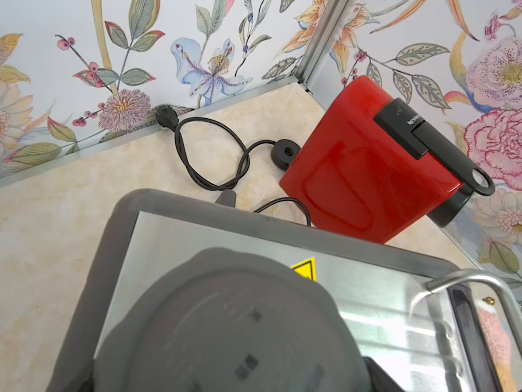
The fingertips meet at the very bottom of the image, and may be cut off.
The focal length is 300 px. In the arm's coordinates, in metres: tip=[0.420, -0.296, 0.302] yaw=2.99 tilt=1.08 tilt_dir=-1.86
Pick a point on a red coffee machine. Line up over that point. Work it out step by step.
Red coffee machine: pixel (377, 171)
Spot straight below the gripper: (233, 376)
Gap right in the picture ~ 0.231 m
Gap up in the picture ~ 0.246 m
Picture right, in the arm's axes = (cos(yaw), sin(yaw)) = (cos(2.99), sin(2.99)) = (-0.989, 0.151)
Picture up, in the arm's axes = (-sin(yaw), cos(yaw)) = (-0.151, -0.989)
Move = gap right * picture right + gap up * picture up = 0.231 * (-0.989, 0.151) + 0.246 * (-0.151, -0.989) = (-0.266, -0.208) m
Goal = tip + move = (0.420, -0.296) + (-0.266, -0.208) = (0.154, -0.504) m
Distance to move = sqrt((-0.266)**2 + (-0.208)**2) = 0.338 m
Lined up already (within 0.02 m)? 0.338 >= 0.02, so no
